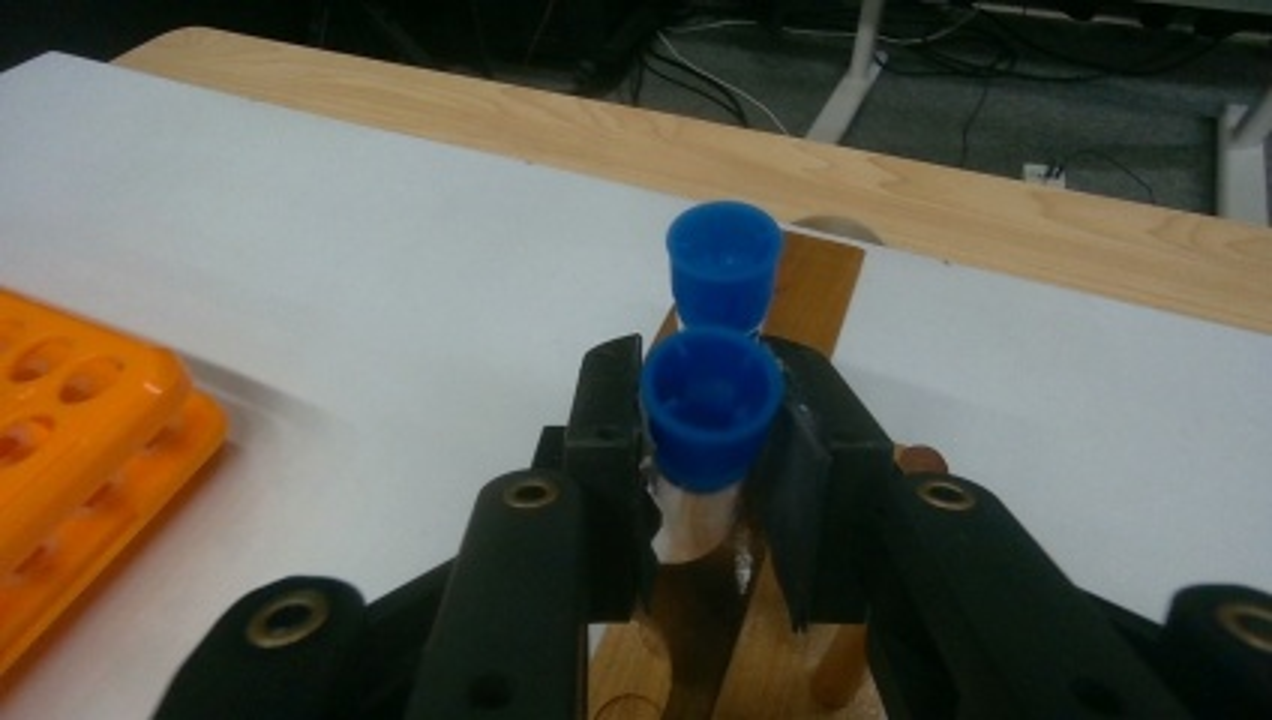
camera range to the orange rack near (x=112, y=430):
18 cm.
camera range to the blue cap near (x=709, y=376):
8 cm.
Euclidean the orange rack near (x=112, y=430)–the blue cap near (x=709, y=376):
18 cm.
